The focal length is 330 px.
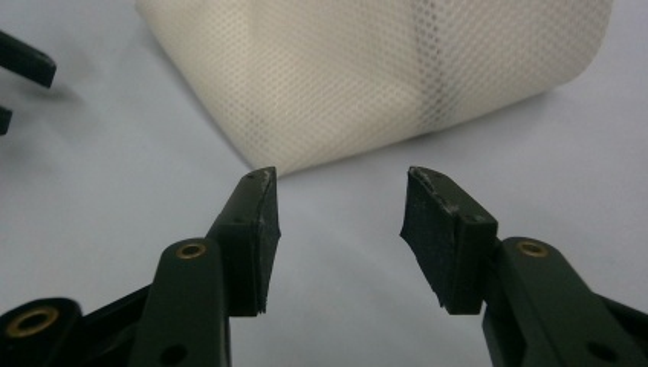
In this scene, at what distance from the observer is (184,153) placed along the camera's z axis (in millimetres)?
229

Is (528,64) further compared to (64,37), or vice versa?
(64,37)

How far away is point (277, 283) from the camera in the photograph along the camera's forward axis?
0.177m

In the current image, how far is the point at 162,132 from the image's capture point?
0.789 ft

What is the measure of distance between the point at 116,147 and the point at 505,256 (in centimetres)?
25.8

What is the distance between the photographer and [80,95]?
272 millimetres

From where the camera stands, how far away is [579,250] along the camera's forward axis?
0.530 feet

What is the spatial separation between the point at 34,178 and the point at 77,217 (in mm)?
57

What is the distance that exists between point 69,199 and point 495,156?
27.8 centimetres

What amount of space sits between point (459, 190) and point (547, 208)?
4.80 inches

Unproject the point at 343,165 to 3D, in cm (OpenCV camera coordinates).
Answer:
(1.2, -1.1, 20.5)

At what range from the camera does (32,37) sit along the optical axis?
1.076 feet

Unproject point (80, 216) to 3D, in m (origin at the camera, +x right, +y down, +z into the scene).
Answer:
(-0.161, 0.022, 0.218)

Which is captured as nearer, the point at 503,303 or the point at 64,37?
the point at 503,303

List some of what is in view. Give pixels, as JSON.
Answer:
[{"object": "cloth", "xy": [382, 69]}]

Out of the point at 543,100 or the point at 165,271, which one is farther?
the point at 543,100

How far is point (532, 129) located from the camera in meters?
0.197

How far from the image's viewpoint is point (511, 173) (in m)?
0.186
